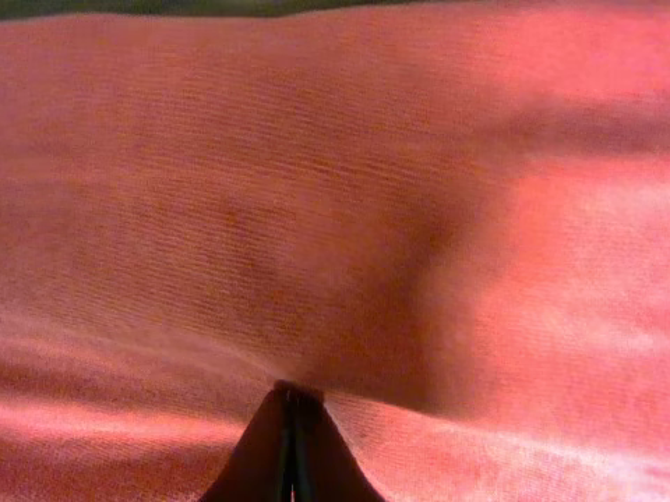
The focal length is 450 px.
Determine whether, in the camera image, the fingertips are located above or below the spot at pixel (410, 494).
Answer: above
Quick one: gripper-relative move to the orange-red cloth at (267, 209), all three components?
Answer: 0.2 inches left, 1.6 inches up and 0.6 inches forward
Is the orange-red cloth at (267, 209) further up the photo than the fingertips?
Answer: yes
